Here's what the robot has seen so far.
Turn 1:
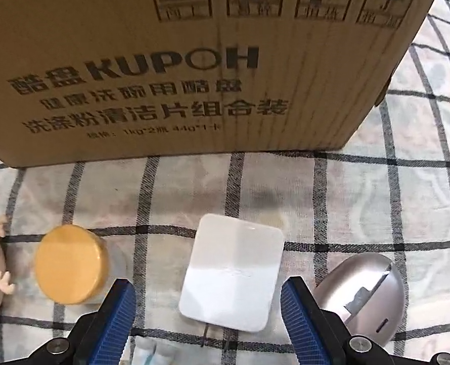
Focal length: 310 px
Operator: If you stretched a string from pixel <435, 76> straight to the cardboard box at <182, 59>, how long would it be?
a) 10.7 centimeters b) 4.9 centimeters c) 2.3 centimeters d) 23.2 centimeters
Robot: d)
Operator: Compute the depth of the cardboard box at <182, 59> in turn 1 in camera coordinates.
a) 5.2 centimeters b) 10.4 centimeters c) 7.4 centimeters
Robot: b)
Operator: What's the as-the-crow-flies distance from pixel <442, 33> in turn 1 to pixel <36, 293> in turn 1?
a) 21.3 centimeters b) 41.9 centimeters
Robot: b)
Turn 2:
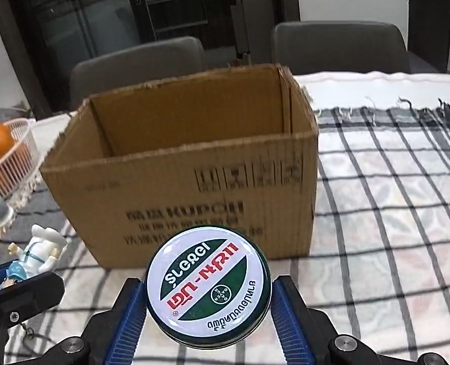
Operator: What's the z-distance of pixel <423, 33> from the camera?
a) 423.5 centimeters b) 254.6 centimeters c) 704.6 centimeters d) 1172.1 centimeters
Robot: b)
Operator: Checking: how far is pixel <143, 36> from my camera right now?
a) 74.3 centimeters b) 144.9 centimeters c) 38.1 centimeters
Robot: b)
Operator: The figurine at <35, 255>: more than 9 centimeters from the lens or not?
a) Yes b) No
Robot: a)
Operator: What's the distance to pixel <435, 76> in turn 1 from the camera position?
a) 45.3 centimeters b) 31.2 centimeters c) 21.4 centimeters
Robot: c)
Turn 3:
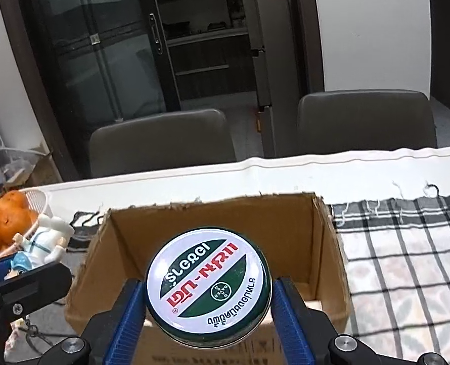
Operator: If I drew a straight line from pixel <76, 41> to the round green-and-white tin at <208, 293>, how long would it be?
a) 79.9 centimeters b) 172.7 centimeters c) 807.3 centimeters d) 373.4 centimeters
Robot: b)
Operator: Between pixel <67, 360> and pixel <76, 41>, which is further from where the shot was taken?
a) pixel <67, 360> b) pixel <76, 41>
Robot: b)
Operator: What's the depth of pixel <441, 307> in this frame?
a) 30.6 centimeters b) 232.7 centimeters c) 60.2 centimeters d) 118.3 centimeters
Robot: a)
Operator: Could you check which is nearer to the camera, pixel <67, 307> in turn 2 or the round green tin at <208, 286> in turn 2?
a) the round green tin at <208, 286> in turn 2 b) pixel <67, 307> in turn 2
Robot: a)
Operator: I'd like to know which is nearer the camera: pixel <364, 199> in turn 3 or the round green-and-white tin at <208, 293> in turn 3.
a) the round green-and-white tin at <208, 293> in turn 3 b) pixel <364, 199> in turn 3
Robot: a)
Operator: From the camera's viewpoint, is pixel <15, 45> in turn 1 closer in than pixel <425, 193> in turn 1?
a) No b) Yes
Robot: b)
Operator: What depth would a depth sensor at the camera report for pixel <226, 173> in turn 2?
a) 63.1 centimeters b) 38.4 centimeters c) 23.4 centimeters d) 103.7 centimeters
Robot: c)
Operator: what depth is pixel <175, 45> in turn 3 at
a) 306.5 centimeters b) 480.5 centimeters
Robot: a)
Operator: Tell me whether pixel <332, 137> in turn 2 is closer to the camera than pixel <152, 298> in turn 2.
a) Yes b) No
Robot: b)
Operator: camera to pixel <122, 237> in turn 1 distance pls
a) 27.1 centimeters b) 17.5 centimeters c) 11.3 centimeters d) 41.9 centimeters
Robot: b)
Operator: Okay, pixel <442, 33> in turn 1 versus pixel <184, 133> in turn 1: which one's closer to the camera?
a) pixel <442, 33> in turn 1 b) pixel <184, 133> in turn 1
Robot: b)
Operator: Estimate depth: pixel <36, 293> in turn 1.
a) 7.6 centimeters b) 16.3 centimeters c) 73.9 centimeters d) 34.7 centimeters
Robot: b)
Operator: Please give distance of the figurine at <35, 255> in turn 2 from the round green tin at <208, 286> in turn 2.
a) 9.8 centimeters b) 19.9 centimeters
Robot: a)
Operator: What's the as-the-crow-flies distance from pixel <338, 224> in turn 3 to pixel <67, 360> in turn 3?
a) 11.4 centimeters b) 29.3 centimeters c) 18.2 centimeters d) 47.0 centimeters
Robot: d)
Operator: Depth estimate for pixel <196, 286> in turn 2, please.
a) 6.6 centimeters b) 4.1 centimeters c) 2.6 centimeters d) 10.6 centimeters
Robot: d)
